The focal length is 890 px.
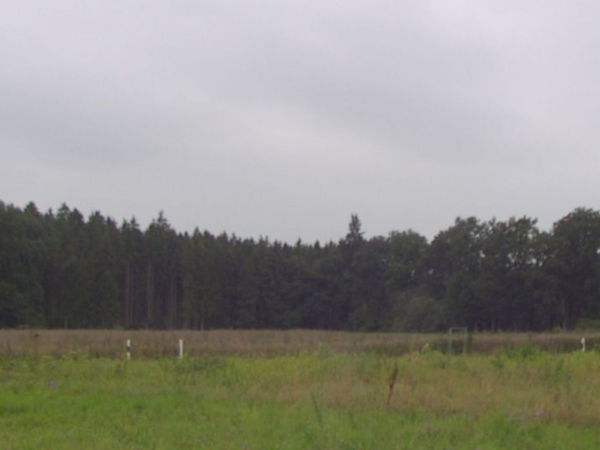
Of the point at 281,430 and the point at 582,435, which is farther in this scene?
the point at 281,430

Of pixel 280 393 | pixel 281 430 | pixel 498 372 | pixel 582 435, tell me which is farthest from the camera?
pixel 498 372

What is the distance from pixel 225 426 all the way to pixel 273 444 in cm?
195

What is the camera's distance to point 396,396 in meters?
13.9

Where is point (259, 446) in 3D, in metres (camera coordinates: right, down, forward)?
(-0.42, 2.29, 9.23)

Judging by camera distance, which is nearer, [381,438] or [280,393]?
[381,438]

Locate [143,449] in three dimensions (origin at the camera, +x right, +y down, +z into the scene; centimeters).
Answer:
(-175, 245, 981)

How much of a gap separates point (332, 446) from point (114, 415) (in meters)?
4.01

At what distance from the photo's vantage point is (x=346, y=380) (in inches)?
632

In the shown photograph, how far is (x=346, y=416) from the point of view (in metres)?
11.7

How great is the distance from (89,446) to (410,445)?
148 inches

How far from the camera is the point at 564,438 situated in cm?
934

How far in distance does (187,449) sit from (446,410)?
4.05 meters

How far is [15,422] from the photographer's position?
12.3 m

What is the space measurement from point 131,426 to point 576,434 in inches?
224

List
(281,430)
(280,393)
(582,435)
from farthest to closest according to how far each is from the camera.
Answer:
(280,393), (281,430), (582,435)

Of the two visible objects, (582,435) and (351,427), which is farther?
(351,427)

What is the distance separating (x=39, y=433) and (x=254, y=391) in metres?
3.64

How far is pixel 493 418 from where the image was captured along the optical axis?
11.3 metres

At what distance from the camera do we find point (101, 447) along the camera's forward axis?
977cm

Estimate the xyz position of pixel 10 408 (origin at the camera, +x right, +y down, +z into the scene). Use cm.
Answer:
(-432, 268, 1323)

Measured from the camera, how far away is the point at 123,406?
41.4 ft

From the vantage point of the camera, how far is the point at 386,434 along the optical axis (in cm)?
1017
